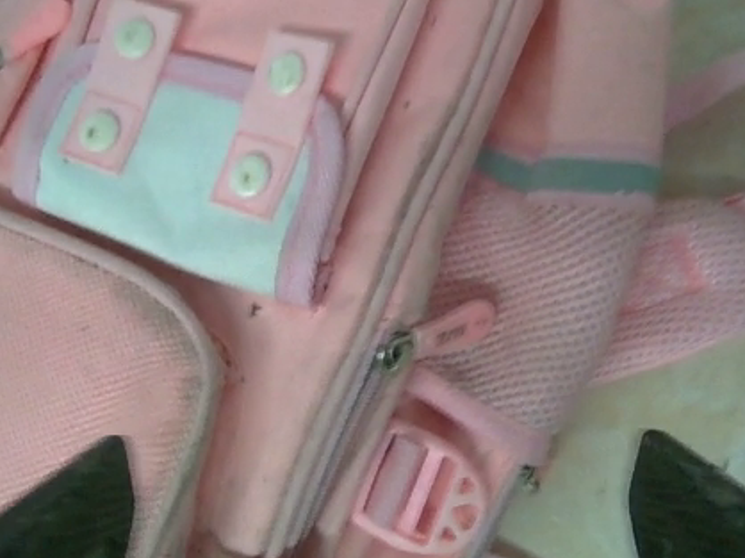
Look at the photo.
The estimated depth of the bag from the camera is 19.7 cm.
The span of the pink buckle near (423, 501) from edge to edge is 3.4 cm.
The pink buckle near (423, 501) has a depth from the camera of 19.4 cm.
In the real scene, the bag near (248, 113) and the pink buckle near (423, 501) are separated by 11.9 cm, point to point.
